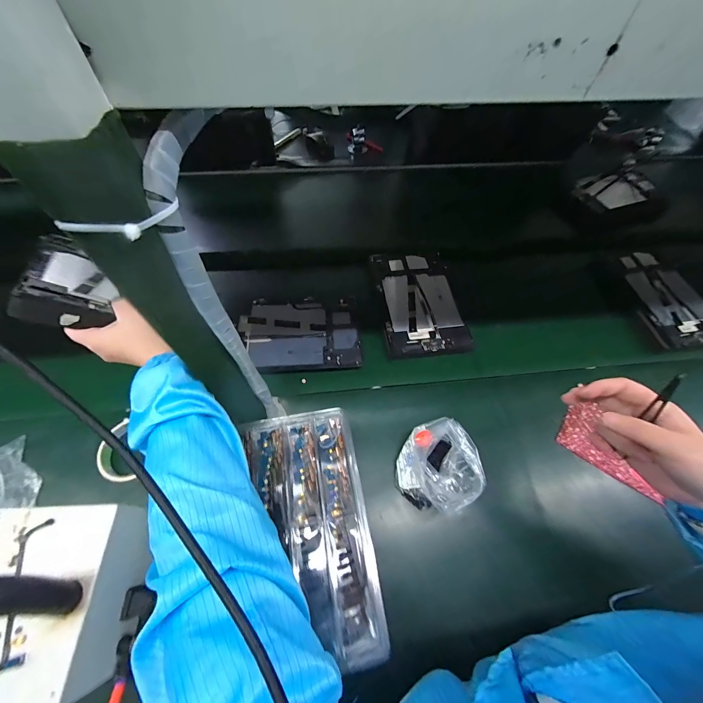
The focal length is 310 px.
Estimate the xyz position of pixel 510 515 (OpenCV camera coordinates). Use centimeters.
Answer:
(23.5, 24.2, 46.3)

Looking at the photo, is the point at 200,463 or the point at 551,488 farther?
the point at 551,488

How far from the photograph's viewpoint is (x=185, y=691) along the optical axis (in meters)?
0.17

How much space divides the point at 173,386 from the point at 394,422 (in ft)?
1.14

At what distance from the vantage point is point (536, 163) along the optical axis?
77.4 centimetres

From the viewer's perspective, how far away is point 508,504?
46.8cm

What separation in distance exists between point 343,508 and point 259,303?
0.38 meters

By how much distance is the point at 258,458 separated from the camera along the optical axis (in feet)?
1.39

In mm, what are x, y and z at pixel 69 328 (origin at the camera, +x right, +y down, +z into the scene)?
(-307, -26, 341)

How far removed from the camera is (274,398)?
0.50 metres

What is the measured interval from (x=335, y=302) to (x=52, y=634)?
0.52m

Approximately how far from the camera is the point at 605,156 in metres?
1.07

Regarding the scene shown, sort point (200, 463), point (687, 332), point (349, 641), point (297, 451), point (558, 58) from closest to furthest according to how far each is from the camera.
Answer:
point (558, 58), point (200, 463), point (349, 641), point (297, 451), point (687, 332)

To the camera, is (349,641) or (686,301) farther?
(686,301)

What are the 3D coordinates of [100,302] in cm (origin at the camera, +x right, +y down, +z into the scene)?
(-28.6, -5.5, 35.5)

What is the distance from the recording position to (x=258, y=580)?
0.22 metres

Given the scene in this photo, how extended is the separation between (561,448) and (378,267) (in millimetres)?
446

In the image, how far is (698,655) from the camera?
21.2 cm

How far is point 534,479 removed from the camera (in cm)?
47.5

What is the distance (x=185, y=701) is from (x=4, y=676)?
0.816 ft

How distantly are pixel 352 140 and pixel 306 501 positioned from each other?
2.956ft

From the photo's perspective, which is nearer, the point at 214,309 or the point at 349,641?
the point at 214,309

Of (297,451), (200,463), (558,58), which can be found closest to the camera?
(558,58)
